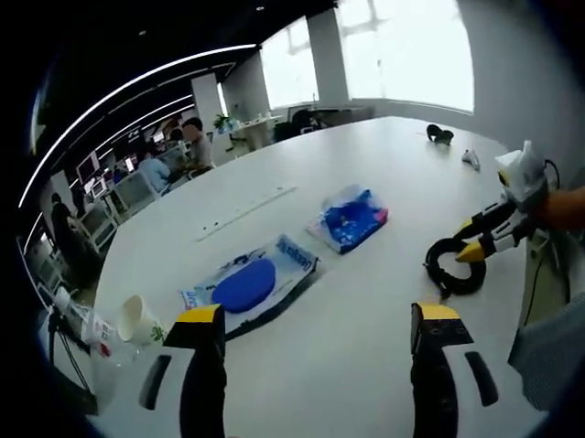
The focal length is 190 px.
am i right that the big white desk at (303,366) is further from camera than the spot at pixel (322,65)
no

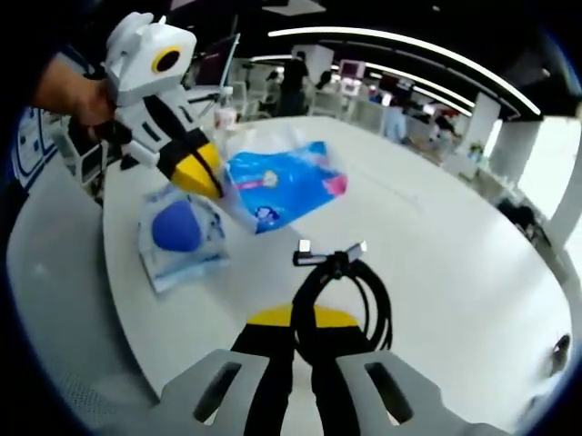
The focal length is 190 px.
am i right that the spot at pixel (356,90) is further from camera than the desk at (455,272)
yes

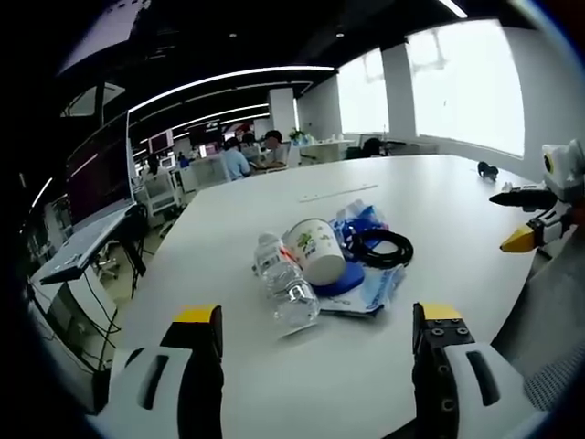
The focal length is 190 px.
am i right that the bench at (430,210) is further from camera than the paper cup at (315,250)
yes

